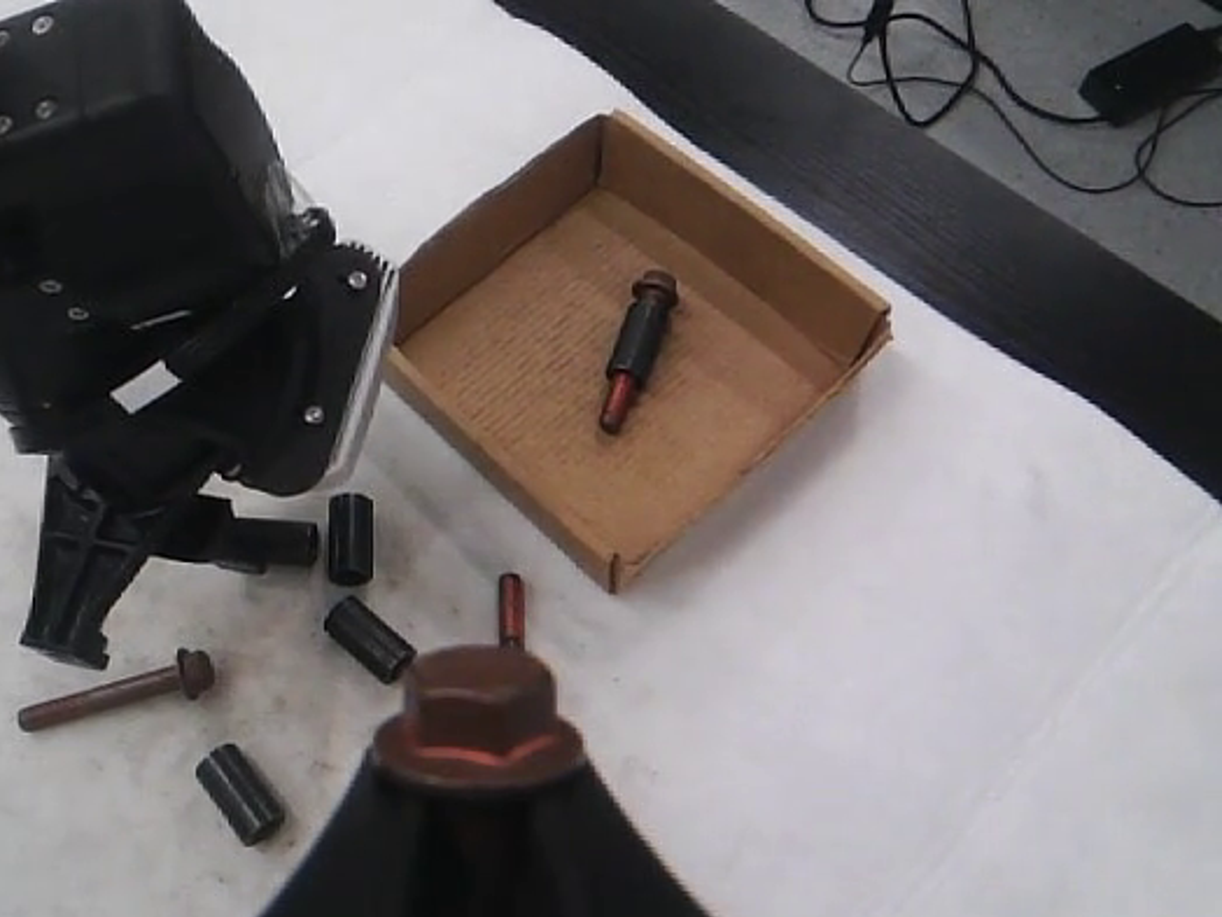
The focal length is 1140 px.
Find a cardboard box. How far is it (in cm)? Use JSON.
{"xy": [523, 351], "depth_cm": 49.7}
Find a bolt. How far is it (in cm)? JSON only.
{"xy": [476, 726], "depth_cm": 10.3}
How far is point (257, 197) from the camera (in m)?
0.272
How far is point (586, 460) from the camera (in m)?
0.474
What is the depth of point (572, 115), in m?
0.548
